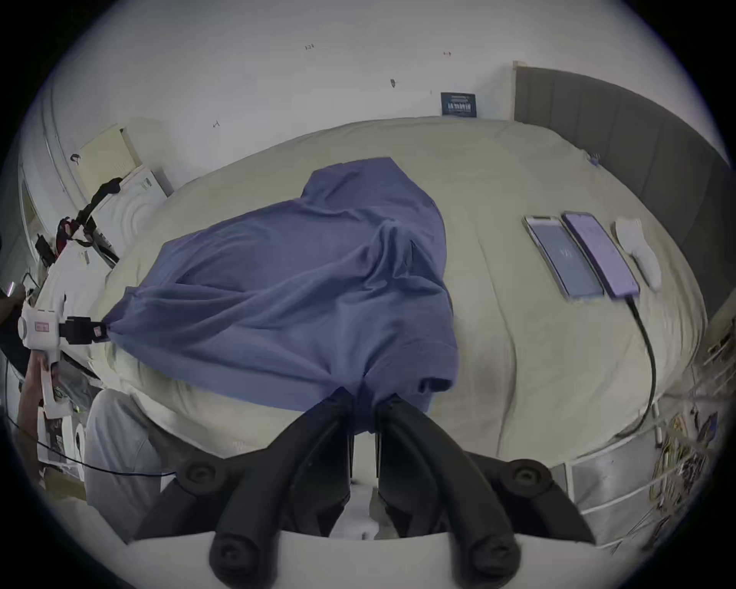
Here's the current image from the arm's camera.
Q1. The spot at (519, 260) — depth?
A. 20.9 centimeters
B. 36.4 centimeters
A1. A. 20.9 centimeters

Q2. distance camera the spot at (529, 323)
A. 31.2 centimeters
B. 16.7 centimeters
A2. B. 16.7 centimeters

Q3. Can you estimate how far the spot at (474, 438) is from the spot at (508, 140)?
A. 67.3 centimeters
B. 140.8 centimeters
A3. A. 67.3 centimeters

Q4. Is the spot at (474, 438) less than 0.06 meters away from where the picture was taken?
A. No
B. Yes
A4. A. No

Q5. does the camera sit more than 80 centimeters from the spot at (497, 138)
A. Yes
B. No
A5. B. No

